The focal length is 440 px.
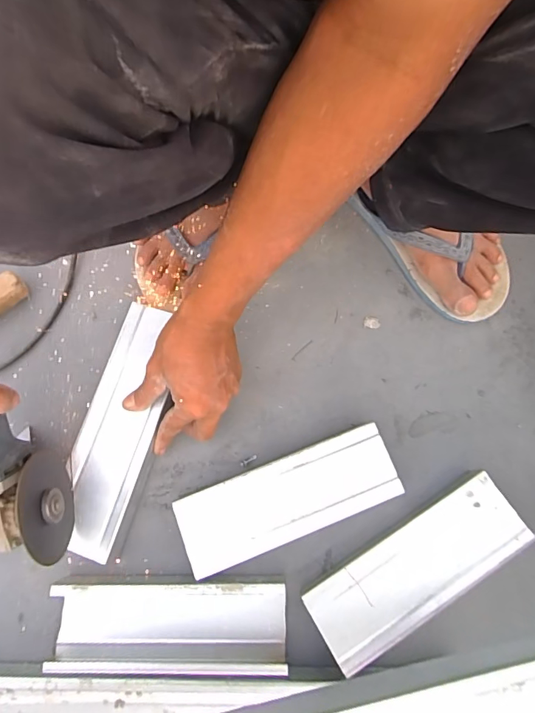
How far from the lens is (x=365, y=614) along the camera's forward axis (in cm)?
41.2

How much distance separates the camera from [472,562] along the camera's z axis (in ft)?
1.383

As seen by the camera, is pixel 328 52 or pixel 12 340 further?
pixel 12 340

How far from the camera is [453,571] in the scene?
16.55 inches

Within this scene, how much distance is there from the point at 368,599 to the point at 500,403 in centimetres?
25.0

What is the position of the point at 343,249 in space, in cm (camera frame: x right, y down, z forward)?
(9.1, -12.9, 52.9)

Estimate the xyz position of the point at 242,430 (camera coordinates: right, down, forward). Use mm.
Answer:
(-27, 81, 480)

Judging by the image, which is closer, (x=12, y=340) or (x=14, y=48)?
(x=14, y=48)

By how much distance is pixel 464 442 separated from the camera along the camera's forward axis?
0.476 m

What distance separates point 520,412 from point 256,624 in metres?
0.356

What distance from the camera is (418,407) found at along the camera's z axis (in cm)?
48.6

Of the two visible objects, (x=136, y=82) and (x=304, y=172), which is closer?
(x=136, y=82)

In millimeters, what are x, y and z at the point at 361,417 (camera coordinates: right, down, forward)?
(101, 66, 476)

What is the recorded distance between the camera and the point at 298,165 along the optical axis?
0.271 metres

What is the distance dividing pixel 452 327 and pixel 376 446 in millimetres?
173

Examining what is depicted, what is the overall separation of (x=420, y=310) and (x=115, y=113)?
0.421 meters

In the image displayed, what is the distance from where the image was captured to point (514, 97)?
0.232 m

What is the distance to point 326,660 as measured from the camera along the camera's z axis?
398 mm

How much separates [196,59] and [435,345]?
0.399 meters

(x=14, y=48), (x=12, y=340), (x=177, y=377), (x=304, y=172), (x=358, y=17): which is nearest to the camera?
(x=14, y=48)

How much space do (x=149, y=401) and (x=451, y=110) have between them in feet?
1.147

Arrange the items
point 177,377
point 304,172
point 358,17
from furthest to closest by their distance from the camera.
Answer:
point 177,377, point 304,172, point 358,17

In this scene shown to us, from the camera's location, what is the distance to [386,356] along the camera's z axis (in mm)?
496
